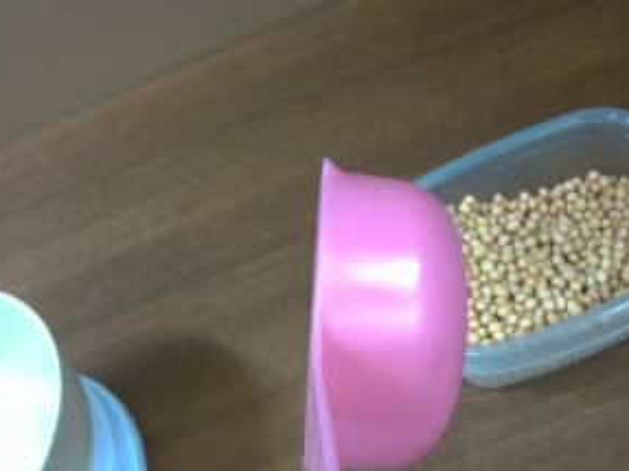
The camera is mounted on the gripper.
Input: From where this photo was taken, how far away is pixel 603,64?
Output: Pixel 603,64 appears at a camera distance of 48.8 centimetres.
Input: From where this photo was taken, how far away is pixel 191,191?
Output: Pixel 191,191 appears at a camera distance of 52.9 centimetres.
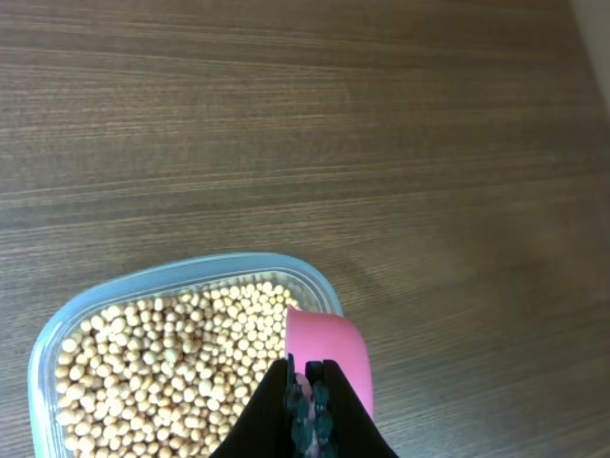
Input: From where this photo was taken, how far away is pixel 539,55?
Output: Pixel 539,55 appears at a camera distance of 44.0 centimetres.
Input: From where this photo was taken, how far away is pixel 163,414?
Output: Pixel 163,414 appears at a camera distance of 21.6 centimetres.
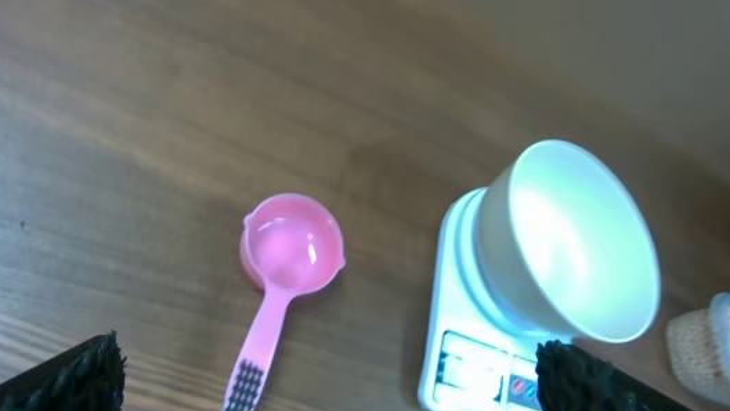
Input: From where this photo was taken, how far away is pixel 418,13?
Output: Pixel 418,13 appears at a camera distance of 53.1 centimetres.
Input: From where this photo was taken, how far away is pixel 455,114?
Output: Pixel 455,114 appears at a camera distance of 49.6 centimetres.
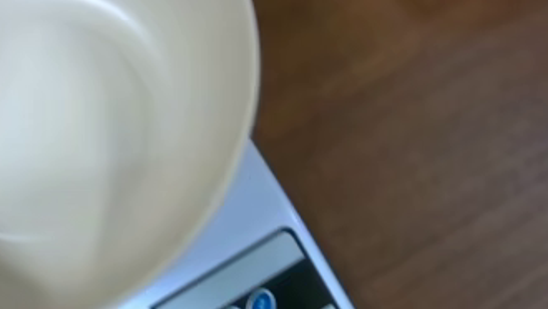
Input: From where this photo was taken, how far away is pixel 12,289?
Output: Pixel 12,289 appears at a camera distance of 18.1 centimetres.
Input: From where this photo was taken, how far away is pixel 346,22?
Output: Pixel 346,22 appears at a camera distance of 28.2 centimetres.
